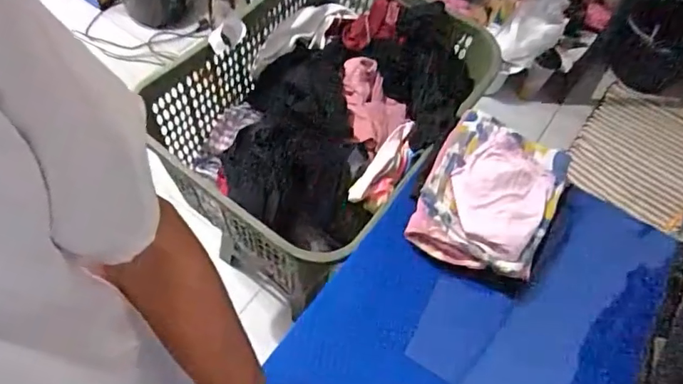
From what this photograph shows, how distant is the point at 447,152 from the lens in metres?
0.685

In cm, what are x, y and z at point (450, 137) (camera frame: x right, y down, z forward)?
(14.5, -7.5, 70.8)

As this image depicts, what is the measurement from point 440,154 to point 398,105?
0.957ft

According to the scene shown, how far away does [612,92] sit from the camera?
1890mm

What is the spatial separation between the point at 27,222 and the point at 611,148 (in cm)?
189.0

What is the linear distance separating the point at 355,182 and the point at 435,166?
182 millimetres

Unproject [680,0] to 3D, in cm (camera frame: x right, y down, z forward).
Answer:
(109.6, -62.9, 173.5)

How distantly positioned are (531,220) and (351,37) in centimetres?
50.9

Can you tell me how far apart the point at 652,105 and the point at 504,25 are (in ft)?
1.947

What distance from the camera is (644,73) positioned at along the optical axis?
6.202 ft

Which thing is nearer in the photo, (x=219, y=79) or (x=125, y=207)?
(x=125, y=207)

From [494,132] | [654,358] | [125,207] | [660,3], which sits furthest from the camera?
[660,3]

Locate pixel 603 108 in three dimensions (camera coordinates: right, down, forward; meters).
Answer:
(0.894, -0.292, 1.833)

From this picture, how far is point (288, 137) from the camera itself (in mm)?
863

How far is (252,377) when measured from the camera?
44.4 centimetres

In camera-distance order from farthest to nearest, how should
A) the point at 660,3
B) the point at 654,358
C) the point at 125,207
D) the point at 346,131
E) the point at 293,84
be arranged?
the point at 660,3 → the point at 293,84 → the point at 346,131 → the point at 654,358 → the point at 125,207

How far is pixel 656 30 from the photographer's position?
71.29 inches

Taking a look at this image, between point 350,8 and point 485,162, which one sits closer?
point 485,162

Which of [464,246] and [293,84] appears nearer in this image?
[464,246]

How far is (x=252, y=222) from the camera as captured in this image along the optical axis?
68.6cm

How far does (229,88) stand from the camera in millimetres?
972

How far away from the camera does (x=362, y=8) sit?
994mm

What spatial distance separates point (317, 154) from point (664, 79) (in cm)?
157.8
